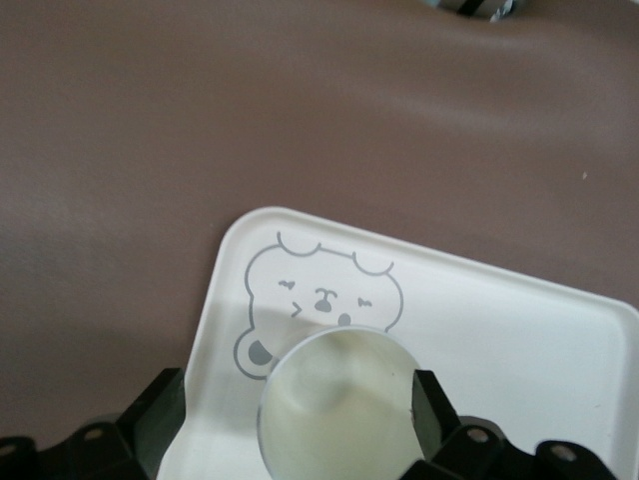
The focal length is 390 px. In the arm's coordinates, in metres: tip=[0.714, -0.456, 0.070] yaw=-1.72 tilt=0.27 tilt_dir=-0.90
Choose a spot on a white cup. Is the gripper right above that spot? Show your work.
White cup: at (333, 415)
Where the gripper would land: (284, 362)
Error right in the image ≈ 0.028 m
Error up in the image ≈ -0.032 m
Image right, in the arm's axes = (cos(yaw), sin(yaw)) = (cos(-1.72), sin(-1.72)) = (-0.149, -0.989)
Image up, in the arm's axes = (-sin(yaw), cos(yaw)) = (0.989, -0.149)
Move = error right × image right + error up × image up = 0.028 × (-0.149, -0.989) + (-0.032) × (0.989, -0.149) = (-0.036, -0.023) m
Goal = tip + move = (0.714, -0.456) + (-0.036, -0.023) = (0.678, -0.479) m
Length of the move = √((-0.036)² + (-0.023)²) = 0.043 m
Lined up (within 0.02 m)? 0.043 ≥ 0.02, so no
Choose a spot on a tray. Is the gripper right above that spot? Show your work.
Tray: at (533, 355)
Where the gripper would land: (284, 362)
Error right in the image ≈ 0.173 m
Error up in the image ≈ -0.006 m
Image right, in the arm's axes = (cos(yaw), sin(yaw)) = (cos(-1.72), sin(-1.72)) = (-0.149, -0.989)
Image up, in the arm's axes = (-sin(yaw), cos(yaw)) = (0.989, -0.149)
Move = error right × image right + error up × image up = 0.173 × (-0.149, -0.989) + (-0.006) × (0.989, -0.149) = (-0.032, -0.170) m
Goal = tip + move = (0.714, -0.456) + (-0.032, -0.170) = (0.682, -0.626) m
Length of the move = √((-0.032)² + (-0.170)²) = 0.173 m
Lined up (within 0.02 m)? 0.173 ≥ 0.02, so no
